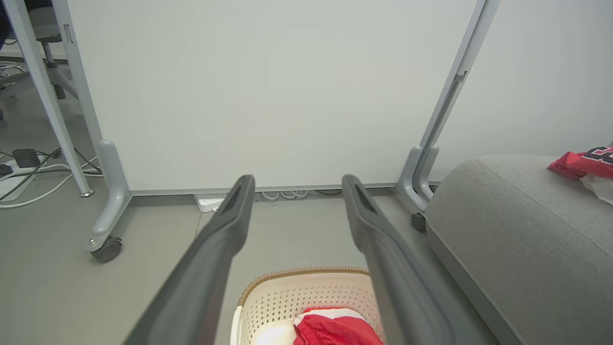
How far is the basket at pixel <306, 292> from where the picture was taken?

47.0 cm

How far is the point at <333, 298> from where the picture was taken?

49.2 cm

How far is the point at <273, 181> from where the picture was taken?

77.3 cm

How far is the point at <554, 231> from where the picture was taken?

38.3 cm

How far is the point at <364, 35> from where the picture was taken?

58.9 cm

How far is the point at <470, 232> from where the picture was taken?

53.1 cm

